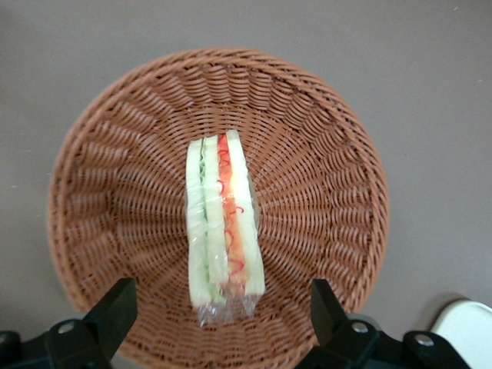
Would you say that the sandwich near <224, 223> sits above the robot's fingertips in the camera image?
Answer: Yes.
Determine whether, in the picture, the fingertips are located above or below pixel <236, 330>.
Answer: Above.
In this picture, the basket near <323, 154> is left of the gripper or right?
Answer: right
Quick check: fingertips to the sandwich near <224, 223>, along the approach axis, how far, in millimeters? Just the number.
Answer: 48
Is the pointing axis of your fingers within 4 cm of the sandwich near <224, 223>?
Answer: Yes.
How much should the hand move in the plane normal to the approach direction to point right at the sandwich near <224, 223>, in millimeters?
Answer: 4 left, 21 up
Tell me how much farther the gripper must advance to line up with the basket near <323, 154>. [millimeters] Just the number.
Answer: 140
